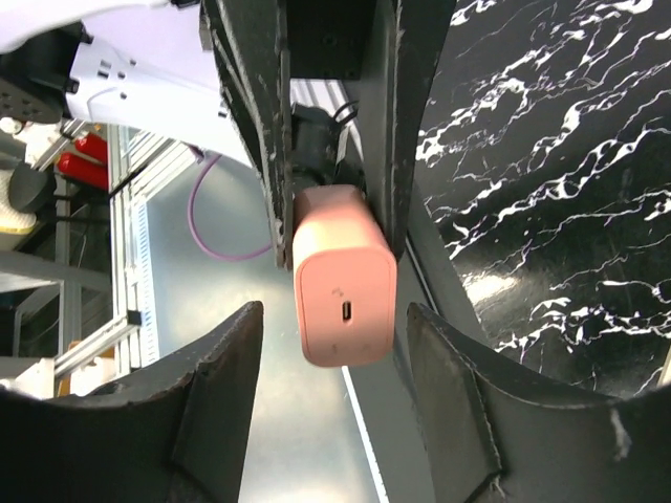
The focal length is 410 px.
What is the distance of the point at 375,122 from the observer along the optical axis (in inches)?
4.89

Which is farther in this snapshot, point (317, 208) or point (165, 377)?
point (317, 208)

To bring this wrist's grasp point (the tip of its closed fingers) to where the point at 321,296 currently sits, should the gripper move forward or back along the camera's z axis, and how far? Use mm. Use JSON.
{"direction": "back", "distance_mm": 38}

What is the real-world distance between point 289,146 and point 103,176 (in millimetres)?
2906

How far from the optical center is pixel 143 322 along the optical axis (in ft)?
2.413

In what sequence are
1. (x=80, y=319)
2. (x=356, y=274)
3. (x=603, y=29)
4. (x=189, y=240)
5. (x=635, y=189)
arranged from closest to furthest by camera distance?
1. (x=356, y=274)
2. (x=635, y=189)
3. (x=603, y=29)
4. (x=189, y=240)
5. (x=80, y=319)

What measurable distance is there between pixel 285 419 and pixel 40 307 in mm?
2506

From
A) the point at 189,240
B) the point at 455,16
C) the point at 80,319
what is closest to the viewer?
the point at 455,16

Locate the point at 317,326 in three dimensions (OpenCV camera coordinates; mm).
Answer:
(-6, 20, 116)

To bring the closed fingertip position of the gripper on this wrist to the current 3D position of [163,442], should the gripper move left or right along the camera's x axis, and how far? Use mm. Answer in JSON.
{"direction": "left", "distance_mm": 26}

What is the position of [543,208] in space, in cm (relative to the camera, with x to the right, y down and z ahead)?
(20.9, -4.9, 41.9)

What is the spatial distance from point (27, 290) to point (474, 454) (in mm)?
2823

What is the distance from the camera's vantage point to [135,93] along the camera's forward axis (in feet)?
1.202

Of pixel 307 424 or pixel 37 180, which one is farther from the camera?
pixel 37 180

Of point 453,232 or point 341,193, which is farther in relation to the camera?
point 453,232

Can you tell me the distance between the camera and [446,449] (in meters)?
0.094

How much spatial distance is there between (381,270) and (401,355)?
1.210 ft

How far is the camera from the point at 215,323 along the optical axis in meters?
0.635

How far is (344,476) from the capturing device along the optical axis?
459 millimetres

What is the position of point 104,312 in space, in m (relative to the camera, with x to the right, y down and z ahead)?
(-1.258, 0.304, 2.178)

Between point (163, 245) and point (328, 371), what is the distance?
1.443 ft

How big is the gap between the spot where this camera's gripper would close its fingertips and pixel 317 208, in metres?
0.042

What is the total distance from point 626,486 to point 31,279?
253.4cm

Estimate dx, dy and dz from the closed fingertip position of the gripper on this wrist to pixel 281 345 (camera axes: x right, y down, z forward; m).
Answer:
(-0.077, 0.101, 0.405)

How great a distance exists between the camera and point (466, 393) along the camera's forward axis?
0.256 ft

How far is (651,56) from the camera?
40.0 cm

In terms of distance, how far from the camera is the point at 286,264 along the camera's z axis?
0.126 metres
